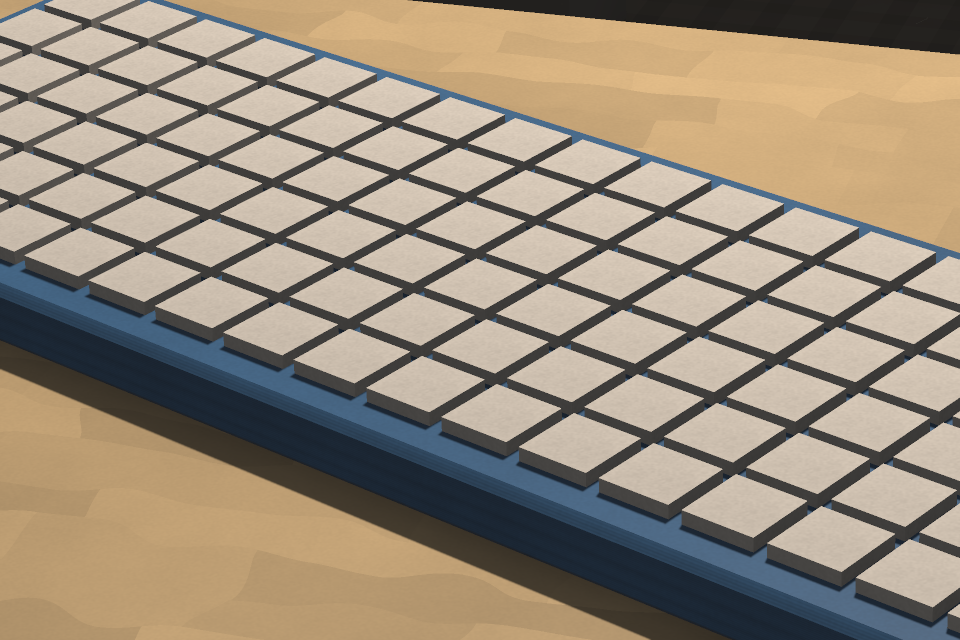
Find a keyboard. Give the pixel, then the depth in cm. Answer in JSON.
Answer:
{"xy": [491, 319], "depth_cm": 73.9}

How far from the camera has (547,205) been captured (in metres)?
0.78

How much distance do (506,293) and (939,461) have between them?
10.7cm

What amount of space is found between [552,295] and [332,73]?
0.12m

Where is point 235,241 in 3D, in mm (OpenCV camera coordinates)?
(-50, -16, 768)

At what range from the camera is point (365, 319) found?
740 mm

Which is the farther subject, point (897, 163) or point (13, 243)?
point (897, 163)

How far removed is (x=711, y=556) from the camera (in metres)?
0.66

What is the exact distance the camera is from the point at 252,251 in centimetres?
76.7

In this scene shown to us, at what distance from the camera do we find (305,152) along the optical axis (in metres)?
0.81

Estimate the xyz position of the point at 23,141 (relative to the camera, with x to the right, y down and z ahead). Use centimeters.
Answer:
(-10.0, -3.9, 81.6)

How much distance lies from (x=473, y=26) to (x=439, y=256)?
0.16 meters

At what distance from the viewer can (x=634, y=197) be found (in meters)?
0.78

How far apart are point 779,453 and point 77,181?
7.47 inches

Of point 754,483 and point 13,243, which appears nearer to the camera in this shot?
point 754,483

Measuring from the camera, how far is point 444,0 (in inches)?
92.49

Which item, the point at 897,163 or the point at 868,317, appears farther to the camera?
the point at 897,163

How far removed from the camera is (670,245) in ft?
2.49
